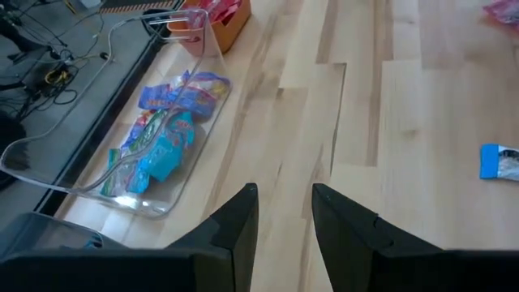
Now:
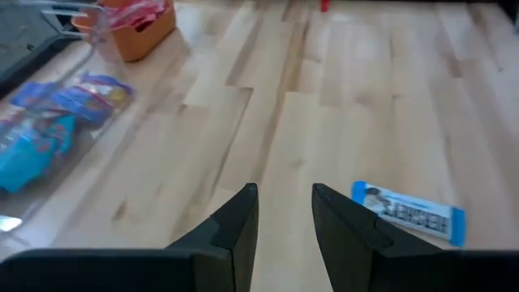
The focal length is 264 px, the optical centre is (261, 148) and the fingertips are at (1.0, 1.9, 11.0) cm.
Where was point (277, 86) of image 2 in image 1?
[372, 56]
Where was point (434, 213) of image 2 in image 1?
out of view
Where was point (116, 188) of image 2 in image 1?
[240, 171]
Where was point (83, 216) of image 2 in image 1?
[219, 196]
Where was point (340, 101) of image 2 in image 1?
[447, 63]
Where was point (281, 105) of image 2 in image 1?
[381, 76]
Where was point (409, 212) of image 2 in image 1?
out of view
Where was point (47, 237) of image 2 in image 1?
[195, 215]
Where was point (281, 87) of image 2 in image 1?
[376, 57]
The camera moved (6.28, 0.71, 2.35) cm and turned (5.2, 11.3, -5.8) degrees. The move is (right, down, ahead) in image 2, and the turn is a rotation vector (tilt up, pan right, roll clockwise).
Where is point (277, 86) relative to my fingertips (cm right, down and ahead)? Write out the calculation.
Same point in image 1: (372, 56)
Lens distortion: small
With the camera's turn undone = (372, 56) rotated by (-5.2, -11.3, 5.8) degrees = (320, 95)
Disparity in x = 320 - 277 = 43 px
Pixels from centre = 320 - 261 = 59 px
Depth = (focal length × move right - pixels from centre × move ahead) / disparity = (264 × 6.28 - 59 × 2.35) / 43 = (1657.92 - 138.65) / 43 = 1519.27 / 43 = 35.3 cm
Right of the camera = (x - centre x) × depth / focal length = (277 - 261) × 35.3 / 264 = 2.1 cm
Down from the camera = (y - centre y) × depth / focal length = (86 - 148) × 35.3 / 264 = -8.3 cm
Offset = (right, down, depth) - fingertips = (2.1, -8.3, 35.3) - (1.0, 1.9, 11.0) = (1.1, -10.2, 24.3) cm
Is that point where the fingertips would close? no
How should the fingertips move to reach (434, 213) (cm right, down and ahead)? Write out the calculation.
Same point in image 1: out of view, so can't triangulate
Estimated depth ≈ 22.0 cm
Right of the camera ≈ 14.6 cm
Down from the camera ≈ 5.5 cm
Offset = (right, down, depth) - fingertips = (14.6, 5.5, 22.0) - (1.0, 1.9, 11.0) = (13.6, 3.6, 11.0) cm
Is that point where the fingertips would close? no
